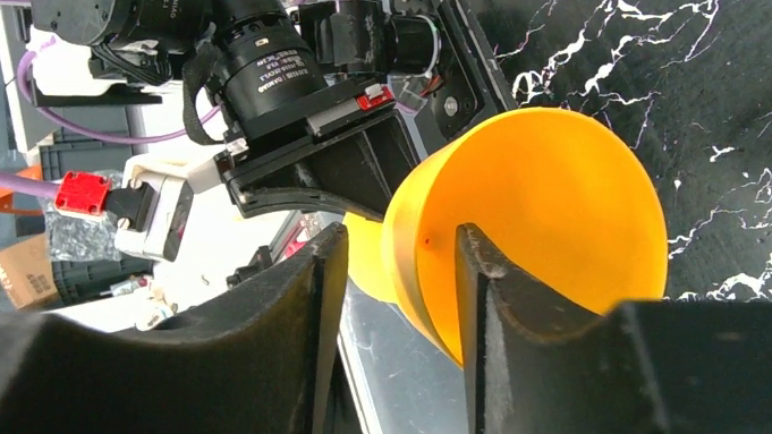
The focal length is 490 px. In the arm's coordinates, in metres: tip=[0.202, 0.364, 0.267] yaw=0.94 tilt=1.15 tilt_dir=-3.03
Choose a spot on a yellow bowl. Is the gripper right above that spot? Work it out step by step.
Yellow bowl: at (539, 177)
Spot straight below the gripper: (515, 212)
Gap right in the image ≈ 0.006 m
Gap up in the image ≈ 0.013 m
Image right, in the arm's axes = (cos(yaw), sin(yaw)) = (cos(0.94), sin(0.94)) = (0.590, 0.808)
Image up, in the arm's axes = (-sin(yaw), cos(yaw)) = (-0.808, 0.590)
Move = gap right × image right + gap up × image up = 0.006 × (0.590, 0.808) + 0.013 × (-0.808, 0.590) = (-0.007, 0.013) m
Target = tip + move = (0.202, 0.364) + (-0.007, 0.013) = (0.195, 0.377) m
Length of the move = √((-0.007)² + 0.013²) = 0.015 m
Lined up (within 0.02 m)? 0.015 < 0.02, so yes
